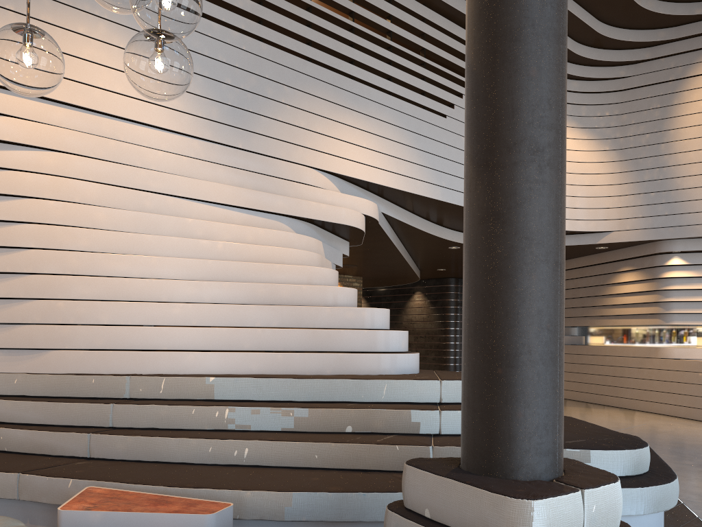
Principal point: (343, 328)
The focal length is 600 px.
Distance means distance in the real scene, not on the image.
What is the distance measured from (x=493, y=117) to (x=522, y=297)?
655 millimetres

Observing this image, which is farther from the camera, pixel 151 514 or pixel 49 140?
pixel 49 140

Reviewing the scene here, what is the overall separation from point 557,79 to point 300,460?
255cm

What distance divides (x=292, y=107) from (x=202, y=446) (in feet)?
11.6

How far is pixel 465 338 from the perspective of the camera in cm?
228

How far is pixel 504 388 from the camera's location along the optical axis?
2.14 metres

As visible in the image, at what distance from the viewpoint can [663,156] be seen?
8984 mm

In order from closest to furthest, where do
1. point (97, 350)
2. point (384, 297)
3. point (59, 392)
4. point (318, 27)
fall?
point (59, 392) → point (97, 350) → point (318, 27) → point (384, 297)

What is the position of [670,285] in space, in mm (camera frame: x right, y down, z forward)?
(5050, -668, 9359)

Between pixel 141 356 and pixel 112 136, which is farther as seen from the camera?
pixel 112 136

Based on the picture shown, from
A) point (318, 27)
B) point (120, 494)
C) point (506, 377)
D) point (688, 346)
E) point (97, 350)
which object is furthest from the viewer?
point (688, 346)

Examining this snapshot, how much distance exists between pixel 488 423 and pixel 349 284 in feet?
36.8

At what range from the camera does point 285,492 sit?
128 inches

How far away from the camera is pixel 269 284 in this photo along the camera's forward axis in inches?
190

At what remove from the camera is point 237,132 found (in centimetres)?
543

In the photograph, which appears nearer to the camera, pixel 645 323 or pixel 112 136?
pixel 112 136

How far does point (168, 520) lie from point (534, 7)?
2609mm

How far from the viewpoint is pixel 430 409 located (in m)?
4.01

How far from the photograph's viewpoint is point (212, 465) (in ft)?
12.6

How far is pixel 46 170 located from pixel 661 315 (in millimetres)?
9003

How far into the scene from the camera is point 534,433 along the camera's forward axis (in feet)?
6.96

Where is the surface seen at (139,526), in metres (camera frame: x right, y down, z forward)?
(-0.96, 0.92, 2.83)

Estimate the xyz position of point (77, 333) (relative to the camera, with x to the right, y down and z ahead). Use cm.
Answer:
(-193, 4, 436)
